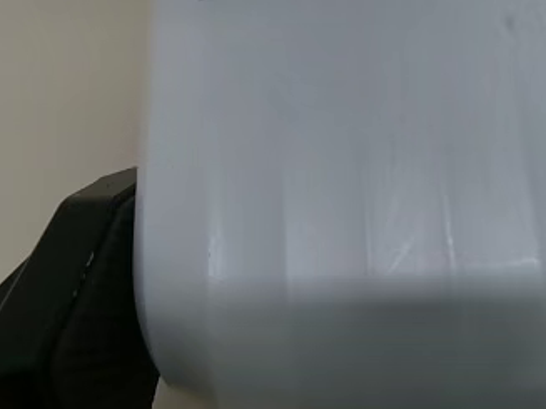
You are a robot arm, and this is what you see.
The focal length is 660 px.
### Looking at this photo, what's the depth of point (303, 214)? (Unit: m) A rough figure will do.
Close to 0.07 meters.

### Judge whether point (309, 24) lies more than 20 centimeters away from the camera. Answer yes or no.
No

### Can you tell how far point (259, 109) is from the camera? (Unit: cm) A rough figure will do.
That's 7 centimeters.

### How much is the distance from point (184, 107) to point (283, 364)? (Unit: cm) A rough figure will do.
Approximately 3 centimeters.

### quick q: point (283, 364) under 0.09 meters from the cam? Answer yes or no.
Yes

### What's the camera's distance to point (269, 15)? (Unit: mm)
It's roughly 73 millimeters from the lens.

